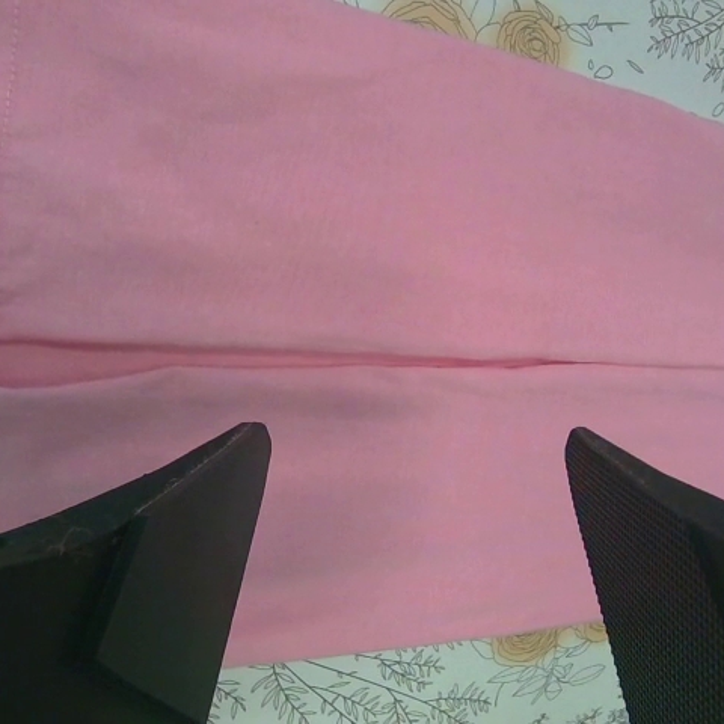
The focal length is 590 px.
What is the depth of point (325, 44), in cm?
19.1
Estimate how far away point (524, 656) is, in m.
0.27
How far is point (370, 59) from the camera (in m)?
0.20
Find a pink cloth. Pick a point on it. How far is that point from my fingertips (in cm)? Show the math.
Where the fingertips would meet: pixel (412, 439), depth ~ 14.9 cm
Pink cloth: pixel (408, 248), depth ~ 21.3 cm
Forward = object depth - fingertip depth = 21.3 - 14.9 = 6.4 cm
Right of the fingertips ~ -0.2 cm
Down from the fingertips ~ -6.1 cm
Total distance = sqrt(forward**2 + right**2 + down**2) = sqrt(6.4**2 + (-0.2)**2 + (-6.1)**2) = 8.8 cm
